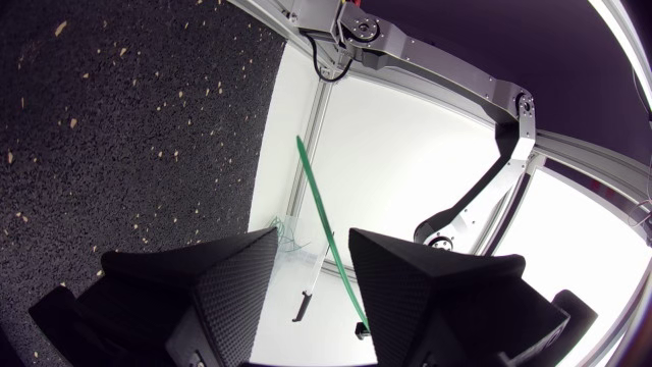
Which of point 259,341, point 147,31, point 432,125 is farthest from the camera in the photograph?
point 432,125

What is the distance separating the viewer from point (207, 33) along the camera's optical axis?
17.1 centimetres

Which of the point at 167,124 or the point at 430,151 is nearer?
the point at 167,124

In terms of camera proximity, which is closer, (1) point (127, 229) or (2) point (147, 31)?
(2) point (147, 31)

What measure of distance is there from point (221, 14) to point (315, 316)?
31.41 inches

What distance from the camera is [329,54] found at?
534 millimetres

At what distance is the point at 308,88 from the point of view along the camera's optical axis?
59.7cm

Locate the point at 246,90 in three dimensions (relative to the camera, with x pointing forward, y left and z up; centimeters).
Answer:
(28.1, 9.2, 10.7)

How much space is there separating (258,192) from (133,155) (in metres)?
0.349

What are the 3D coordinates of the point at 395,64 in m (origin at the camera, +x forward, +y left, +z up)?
(0.292, -0.113, 0.153)

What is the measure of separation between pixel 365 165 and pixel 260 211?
0.386 metres

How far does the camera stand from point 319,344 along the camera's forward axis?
1.820 feet

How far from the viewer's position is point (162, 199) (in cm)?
18.9

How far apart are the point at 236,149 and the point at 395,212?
0.633 m

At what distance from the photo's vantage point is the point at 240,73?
256 millimetres

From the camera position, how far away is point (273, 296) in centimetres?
49.6

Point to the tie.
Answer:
(320,208)

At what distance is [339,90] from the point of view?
708 millimetres
